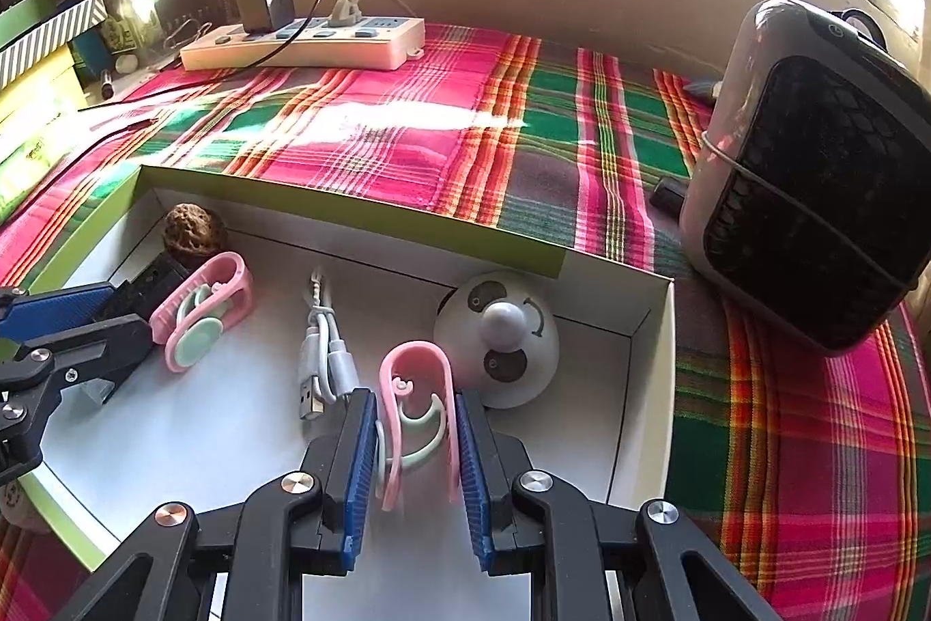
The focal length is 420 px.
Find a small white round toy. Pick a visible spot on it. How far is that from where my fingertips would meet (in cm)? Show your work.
Where the fingertips would meet: pixel (413, 412), depth ≈ 12.9 cm
Small white round toy: pixel (495, 329), depth ≈ 12.2 cm
Forward = object depth - fingertip depth = 12.2 - 12.9 = -0.7 cm
Right of the fingertips ≈ 2.4 cm
Down from the fingertips ≈ -2.7 cm
Total distance = √(forward² + right² + down²) = √((-0.7)² + 2.4² + (-2.7)²) = 3.7 cm
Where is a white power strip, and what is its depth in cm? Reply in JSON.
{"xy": [381, 43], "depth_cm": 28.1}
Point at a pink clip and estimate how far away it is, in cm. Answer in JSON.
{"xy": [415, 369], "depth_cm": 12.6}
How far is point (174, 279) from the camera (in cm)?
14.8
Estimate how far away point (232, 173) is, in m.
0.22
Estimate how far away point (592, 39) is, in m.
0.37
